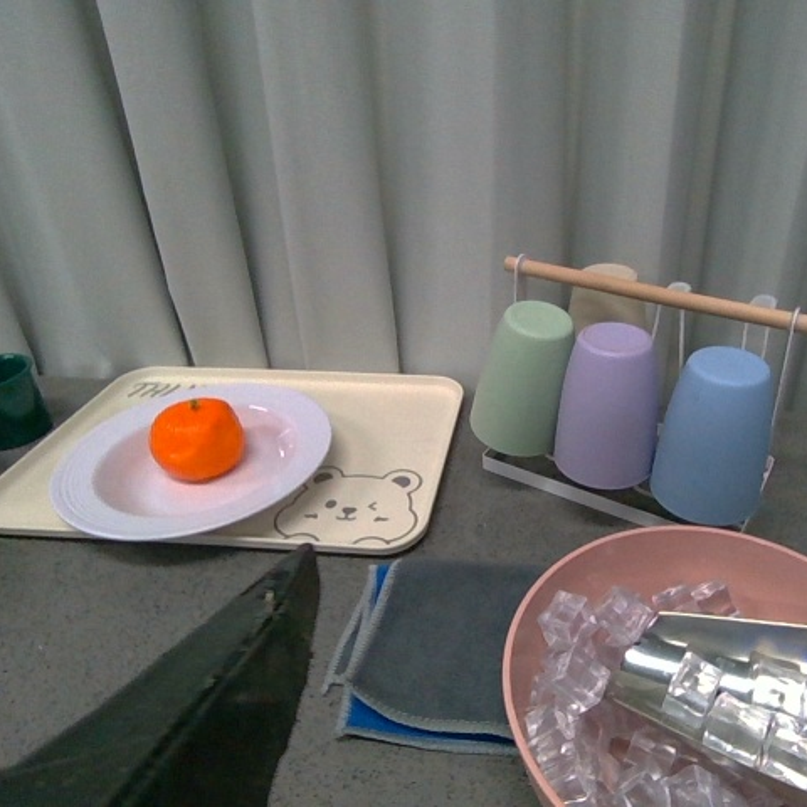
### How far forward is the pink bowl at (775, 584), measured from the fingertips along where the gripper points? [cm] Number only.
20.1

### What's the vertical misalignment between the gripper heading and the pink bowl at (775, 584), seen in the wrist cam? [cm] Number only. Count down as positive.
20.3

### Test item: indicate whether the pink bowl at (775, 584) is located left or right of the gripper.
right

